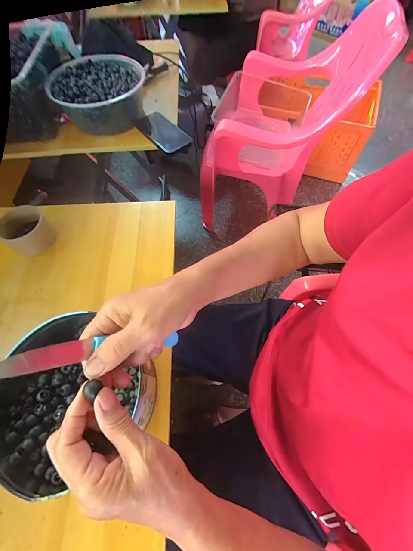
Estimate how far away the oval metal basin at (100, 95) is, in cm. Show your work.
Opposite edges: (45, 91), (142, 91)
True size ≈ 26.4 cm
Size in pixels = 142 - 45 = 97 px
Focal length ≈ 240 px
Depth = focal length × true size / size in pixels = 240 × 26.4 / 97 = 65.3 cm
